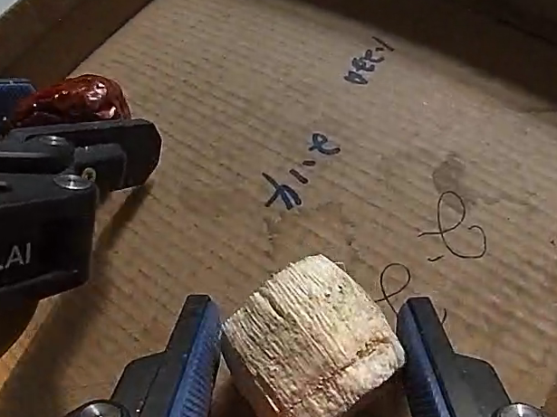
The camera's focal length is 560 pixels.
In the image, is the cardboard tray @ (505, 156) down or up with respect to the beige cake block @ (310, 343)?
Up.

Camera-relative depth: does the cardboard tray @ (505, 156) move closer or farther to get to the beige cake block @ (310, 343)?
Closer.

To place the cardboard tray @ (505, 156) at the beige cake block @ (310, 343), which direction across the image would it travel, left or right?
Left.

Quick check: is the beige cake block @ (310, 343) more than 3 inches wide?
No.

